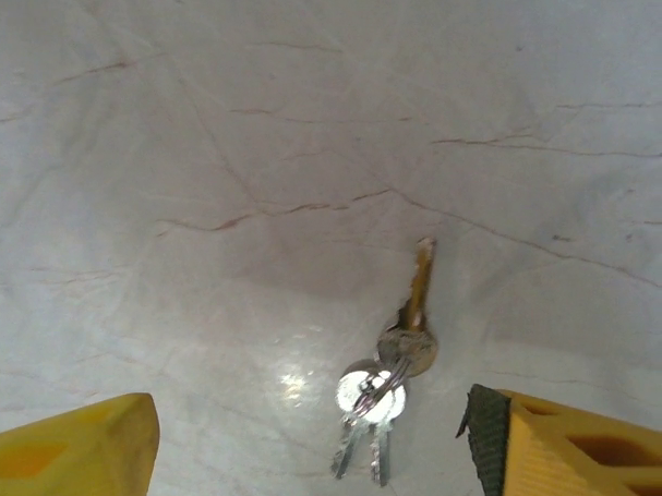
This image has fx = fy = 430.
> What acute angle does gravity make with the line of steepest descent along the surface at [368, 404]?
Around 84°.
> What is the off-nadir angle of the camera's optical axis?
Around 16°.
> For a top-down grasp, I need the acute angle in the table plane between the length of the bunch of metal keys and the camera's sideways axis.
Around 75°.
